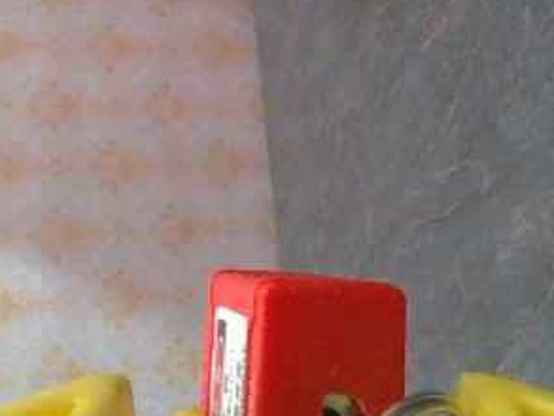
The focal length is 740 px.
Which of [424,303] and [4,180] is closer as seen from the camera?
[424,303]

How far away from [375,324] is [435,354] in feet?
1.218

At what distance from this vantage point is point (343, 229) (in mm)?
586

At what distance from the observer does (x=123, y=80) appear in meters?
0.836

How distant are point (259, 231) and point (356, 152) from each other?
30.9 cm

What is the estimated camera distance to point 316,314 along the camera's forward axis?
0.096m

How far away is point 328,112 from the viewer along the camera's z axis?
23.79 inches

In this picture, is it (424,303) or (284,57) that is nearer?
(424,303)

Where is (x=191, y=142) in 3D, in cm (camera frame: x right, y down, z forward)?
(-9.7, -7.6, 84.3)

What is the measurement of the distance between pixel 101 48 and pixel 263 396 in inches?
31.34

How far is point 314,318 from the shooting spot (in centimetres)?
9.6

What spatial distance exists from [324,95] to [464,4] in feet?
0.749

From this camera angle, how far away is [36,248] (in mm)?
776

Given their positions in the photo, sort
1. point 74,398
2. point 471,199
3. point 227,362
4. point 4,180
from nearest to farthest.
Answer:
point 74,398 → point 227,362 → point 471,199 → point 4,180

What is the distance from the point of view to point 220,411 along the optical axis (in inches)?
4.50

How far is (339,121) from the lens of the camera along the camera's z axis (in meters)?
0.582

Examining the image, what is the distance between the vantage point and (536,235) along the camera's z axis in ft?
1.141

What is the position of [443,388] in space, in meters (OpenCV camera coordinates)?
(0.098, 0.105, 0.444)

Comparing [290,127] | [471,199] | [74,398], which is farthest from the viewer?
[290,127]

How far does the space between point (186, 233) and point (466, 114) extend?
47.4cm

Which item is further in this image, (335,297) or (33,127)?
(33,127)

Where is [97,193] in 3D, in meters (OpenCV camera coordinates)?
(-0.193, -0.017, 0.803)

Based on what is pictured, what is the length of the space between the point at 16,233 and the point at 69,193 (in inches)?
2.63
